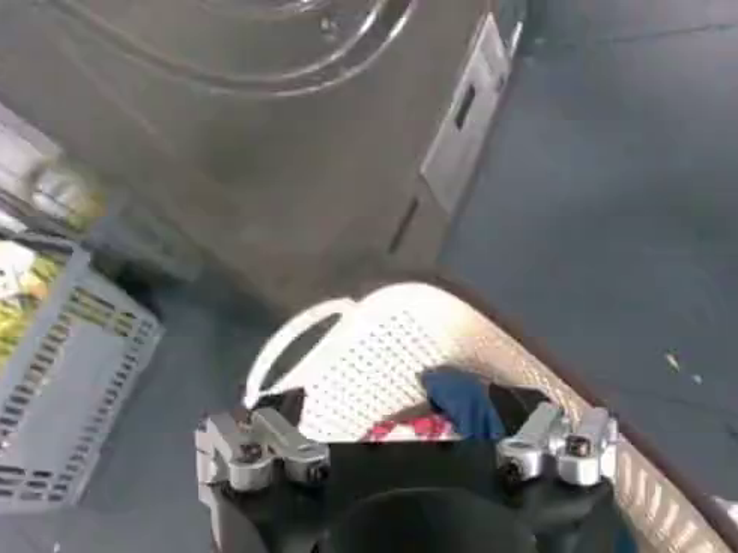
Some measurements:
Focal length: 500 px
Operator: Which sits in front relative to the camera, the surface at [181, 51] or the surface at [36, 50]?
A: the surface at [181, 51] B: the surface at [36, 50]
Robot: B
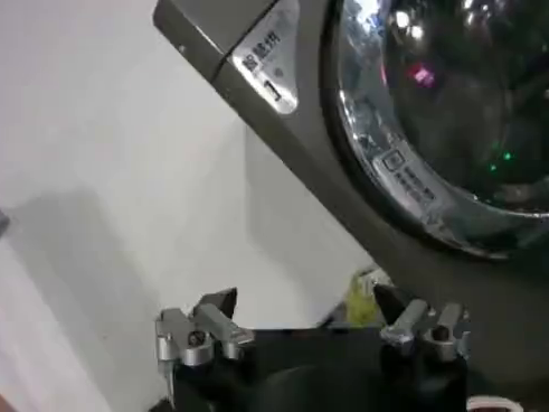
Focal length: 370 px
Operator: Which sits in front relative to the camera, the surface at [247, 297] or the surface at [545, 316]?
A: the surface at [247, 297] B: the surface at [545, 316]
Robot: B
